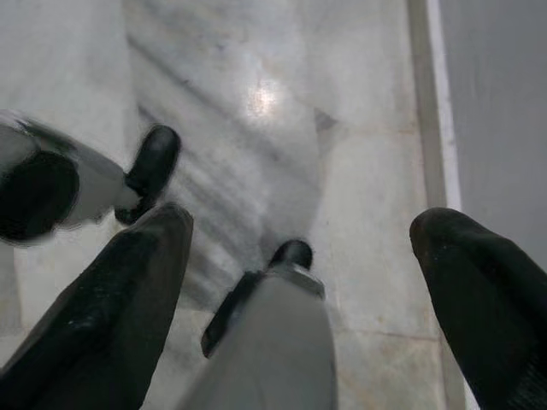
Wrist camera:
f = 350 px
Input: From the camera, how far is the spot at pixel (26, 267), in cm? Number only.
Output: 65.2
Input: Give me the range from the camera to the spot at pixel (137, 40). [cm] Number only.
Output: 62.9
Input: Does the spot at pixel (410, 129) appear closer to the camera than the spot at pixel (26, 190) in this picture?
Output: no
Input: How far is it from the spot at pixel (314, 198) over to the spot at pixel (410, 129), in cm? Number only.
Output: 20.5
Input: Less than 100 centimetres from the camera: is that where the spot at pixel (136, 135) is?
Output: yes
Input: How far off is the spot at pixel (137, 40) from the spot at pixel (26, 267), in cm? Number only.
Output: 47.5
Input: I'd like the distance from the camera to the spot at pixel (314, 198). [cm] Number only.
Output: 61.8
